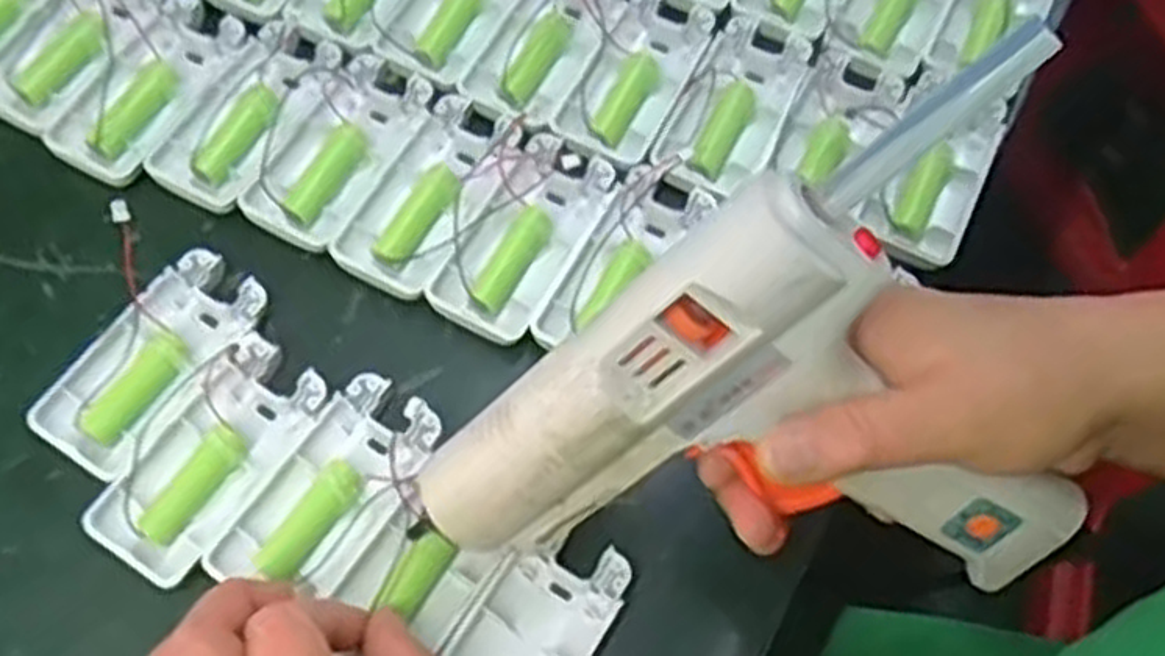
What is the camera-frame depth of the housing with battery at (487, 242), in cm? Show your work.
Edges: (596, 158), (464, 328)
Physical size across the line of sight: about 9.0 cm
Apparent size = sqrt((596 - 464)^2 + (328 - 158)^2) = 215 px
Focal length: about 1130 px
Distance from the camera = focal length * physical size / apparent size = 1130 * 9.0 / 215 = 47.3 cm
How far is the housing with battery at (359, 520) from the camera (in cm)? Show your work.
Edges: (385, 378), (217, 579)
Physical size across the line of sight: about 9.8 cm
Apparent size = sqrt((385 - 217)^2 + (579 - 378)^2) = 262 px
Distance from the camera = focal length * physical size / apparent size = 1130 * 9.8 / 262 = 42.3 cm
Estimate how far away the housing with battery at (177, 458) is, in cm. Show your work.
Edges: (312, 368), (137, 573)
Physical size across the line of sight: about 10.2 cm
Apparent size = sqrt((312 - 137)^2 + (573 - 368)^2) = 270 px
Distance from the camera = focal length * physical size / apparent size = 1130 * 10.2 / 270 = 42.7 cm
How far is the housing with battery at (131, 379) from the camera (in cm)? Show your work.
Edges: (222, 255), (49, 445)
Physical size across the line of sight: about 10.1 cm
Apparent size = sqrt((222 - 49)^2 + (445 - 255)^2) = 257 px
Distance from the camera = focal length * physical size / apparent size = 1130 * 10.1 / 257 = 44.4 cm
